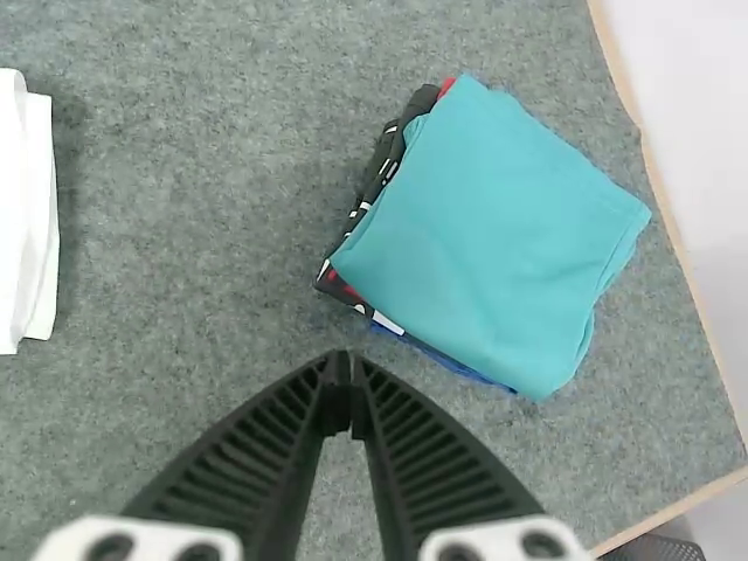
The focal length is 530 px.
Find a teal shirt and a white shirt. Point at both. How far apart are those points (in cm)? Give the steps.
Teal shirt: pixel (498, 233), depth: about 30.6 cm
White shirt: pixel (27, 209), depth: about 27.2 cm
Offset in the image plane: about 25.0 cm
Depth offset = 30.6 - 27.2 = 3.4 cm
Distance = sqrt(offset in the image plane^2 + depth offset^2) = sqrt(25.0^2 + 3.4^2) = 25.2 cm
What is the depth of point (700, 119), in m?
0.448
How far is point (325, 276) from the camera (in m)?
0.309
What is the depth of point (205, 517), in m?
0.080
